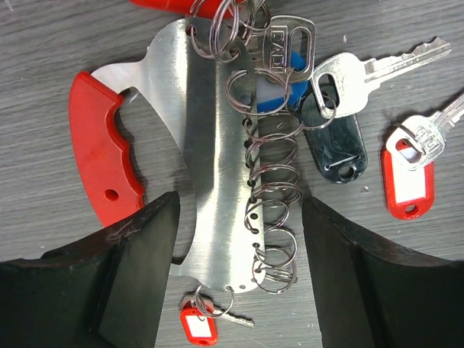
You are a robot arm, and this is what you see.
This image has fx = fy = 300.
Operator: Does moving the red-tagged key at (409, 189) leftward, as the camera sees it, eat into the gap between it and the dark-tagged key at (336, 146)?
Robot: yes
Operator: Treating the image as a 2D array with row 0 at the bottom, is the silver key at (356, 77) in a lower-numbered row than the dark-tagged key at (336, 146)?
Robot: no
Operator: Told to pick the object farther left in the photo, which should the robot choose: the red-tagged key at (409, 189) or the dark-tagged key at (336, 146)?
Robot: the dark-tagged key
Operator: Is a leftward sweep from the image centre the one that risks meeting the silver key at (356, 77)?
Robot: no
